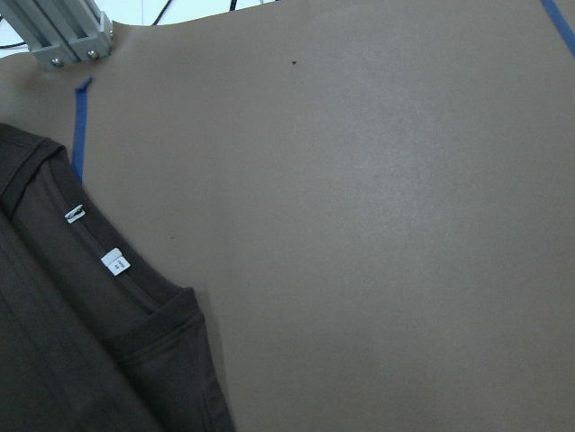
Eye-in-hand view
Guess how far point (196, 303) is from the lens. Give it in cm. 27.1 cm.
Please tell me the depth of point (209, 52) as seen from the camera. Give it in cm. 36.5 cm.
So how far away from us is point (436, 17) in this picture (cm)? 35.1 cm.
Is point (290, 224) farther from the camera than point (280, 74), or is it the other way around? Point (280, 74).
